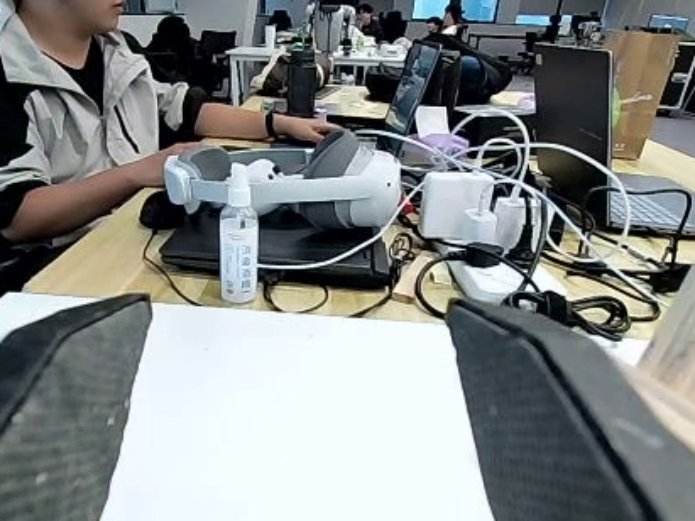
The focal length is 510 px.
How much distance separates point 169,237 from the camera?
0.668 metres

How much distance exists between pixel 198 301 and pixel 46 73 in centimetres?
65.2

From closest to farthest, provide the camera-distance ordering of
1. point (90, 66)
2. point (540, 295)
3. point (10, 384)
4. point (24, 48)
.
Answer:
point (10, 384) → point (540, 295) → point (24, 48) → point (90, 66)

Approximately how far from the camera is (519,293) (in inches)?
20.90

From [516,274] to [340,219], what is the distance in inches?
8.26

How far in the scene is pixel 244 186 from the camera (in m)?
0.490

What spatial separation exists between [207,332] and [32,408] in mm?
408

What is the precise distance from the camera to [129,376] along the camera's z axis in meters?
0.087

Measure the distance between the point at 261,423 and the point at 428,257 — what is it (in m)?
0.368

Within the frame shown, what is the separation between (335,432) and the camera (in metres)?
0.352

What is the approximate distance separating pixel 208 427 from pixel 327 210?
34.1 centimetres

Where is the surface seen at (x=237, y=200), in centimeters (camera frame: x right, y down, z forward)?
(-10.7, -5.8, 49.0)

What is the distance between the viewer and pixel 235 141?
124.7 centimetres

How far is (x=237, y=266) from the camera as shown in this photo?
50.7 centimetres

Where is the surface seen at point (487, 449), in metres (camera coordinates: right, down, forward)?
(0.023, 0.031, 0.084)

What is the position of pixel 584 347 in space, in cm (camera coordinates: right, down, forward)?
(3.1, 1.2, 7.1)

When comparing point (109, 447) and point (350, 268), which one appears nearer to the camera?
point (109, 447)

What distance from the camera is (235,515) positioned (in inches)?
11.07

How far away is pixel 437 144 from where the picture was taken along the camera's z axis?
108.0 cm

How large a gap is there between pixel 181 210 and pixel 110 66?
0.571 meters

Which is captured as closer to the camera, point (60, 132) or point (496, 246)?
point (496, 246)

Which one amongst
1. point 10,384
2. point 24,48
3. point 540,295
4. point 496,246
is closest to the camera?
point 10,384

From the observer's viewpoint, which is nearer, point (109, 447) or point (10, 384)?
point (10, 384)
